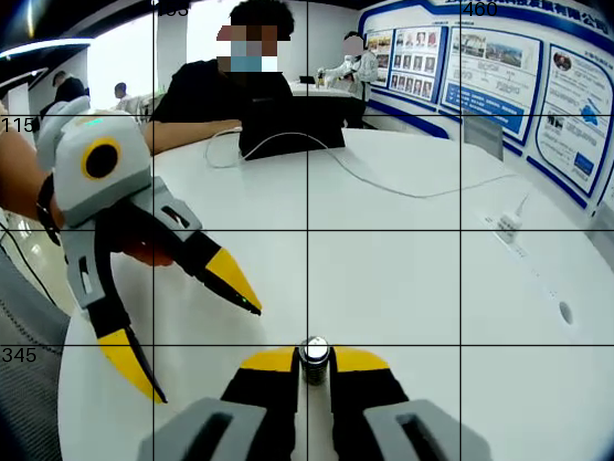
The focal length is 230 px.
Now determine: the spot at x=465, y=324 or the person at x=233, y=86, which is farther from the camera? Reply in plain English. My answer is the person at x=233, y=86.
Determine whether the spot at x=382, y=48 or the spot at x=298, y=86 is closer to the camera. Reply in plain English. Should be the spot at x=298, y=86.
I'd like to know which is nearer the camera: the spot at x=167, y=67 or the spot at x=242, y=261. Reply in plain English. The spot at x=242, y=261 is nearer the lens.
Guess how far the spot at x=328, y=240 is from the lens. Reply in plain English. Approximately 25 cm.
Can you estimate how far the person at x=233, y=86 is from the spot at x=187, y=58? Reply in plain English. About 395 cm.
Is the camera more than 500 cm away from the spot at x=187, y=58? No
